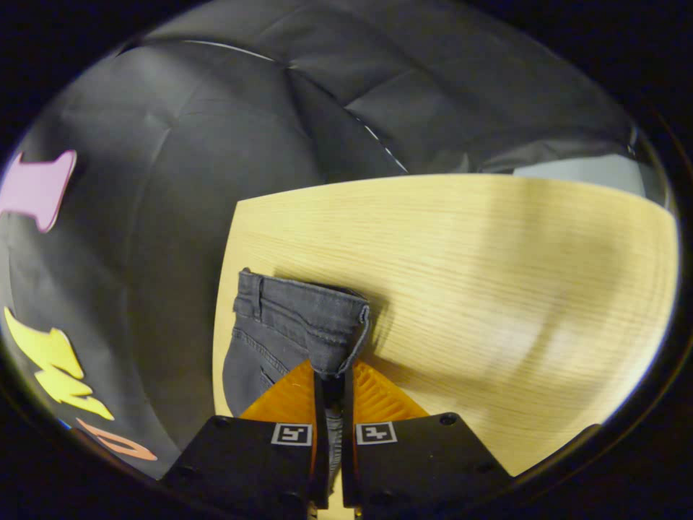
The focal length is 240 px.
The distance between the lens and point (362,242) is 15 cm.
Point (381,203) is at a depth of 14 cm.
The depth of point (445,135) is 60 cm.
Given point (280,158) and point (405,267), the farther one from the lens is point (280,158).
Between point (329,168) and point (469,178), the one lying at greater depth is point (329,168).
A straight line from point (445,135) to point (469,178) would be 70 cm long.
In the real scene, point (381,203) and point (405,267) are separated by 5 cm, point to point.
